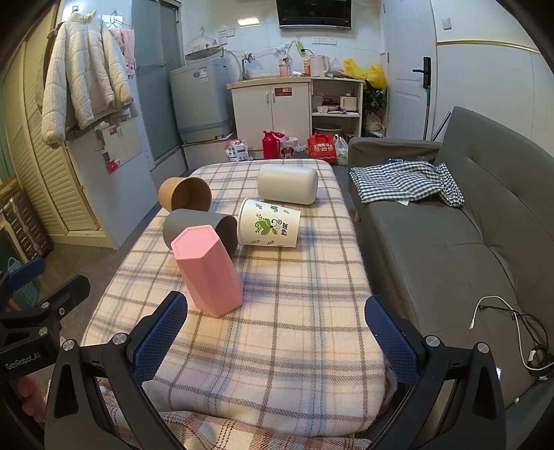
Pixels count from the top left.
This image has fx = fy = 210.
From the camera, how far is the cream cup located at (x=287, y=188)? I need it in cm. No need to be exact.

37 cm

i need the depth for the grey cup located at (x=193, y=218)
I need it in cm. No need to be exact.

27 cm

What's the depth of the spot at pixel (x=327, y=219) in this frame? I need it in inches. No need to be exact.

14 in

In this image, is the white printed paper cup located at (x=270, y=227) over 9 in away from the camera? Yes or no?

yes

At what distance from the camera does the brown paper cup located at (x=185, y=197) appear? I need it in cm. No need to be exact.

40 cm

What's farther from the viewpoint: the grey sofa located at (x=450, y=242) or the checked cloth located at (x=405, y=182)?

the checked cloth

